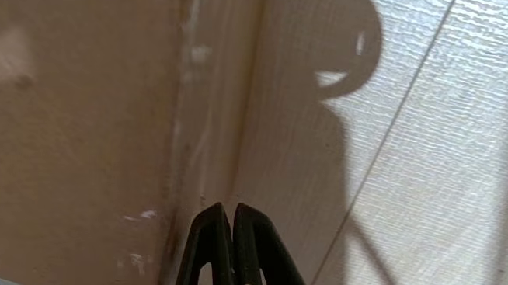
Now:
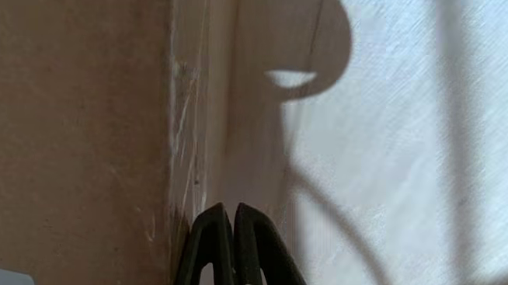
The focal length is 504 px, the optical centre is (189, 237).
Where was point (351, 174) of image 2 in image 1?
[405, 230]
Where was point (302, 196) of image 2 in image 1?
[354, 244]
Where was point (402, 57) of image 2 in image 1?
[476, 135]
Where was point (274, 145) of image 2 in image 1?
[339, 193]
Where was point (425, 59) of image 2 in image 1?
[496, 140]
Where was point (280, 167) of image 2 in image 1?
[340, 213]
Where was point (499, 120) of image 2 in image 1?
out of view
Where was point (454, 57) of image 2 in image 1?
out of view
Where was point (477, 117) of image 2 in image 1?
out of view
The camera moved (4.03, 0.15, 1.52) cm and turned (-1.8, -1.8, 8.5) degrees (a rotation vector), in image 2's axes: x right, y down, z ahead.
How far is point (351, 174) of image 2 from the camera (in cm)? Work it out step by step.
Same point in image 1: (405, 230)
Lens distortion: small
With the camera's turn undone = (405, 230) rotated by (1.8, 1.8, -8.5) degrees = (420, 180)
Disparity in x = 420 - 351 = 69 px
Pixels from centre = 420 - 189 = 231 px
Depth = (focal length * move right - pixels from centre * move ahead) / disparity = (504 * 4.03 - 231 * 1.52) / 69 = (2031.12 - 351.12) / 69 = 1680 / 69 = 24.3 cm
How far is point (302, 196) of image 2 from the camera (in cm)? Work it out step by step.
Same point in image 1: (354, 244)
Lens distortion: small
With the camera's turn undone = (354, 244) rotated by (1.8, 1.8, -8.5) degrees = (370, 202)
Disparity in x = 370 - 302 = 68 px
Pixels from centre = 370 - 189 = 181 px
Depth = (focal length * move right - pixels from centre * move ahead) / disparity = (504 * 4.03 - 181 * 1.52) / 68 = (2031.12 - 275.12) / 68 = 1756 / 68 = 25.8 cm
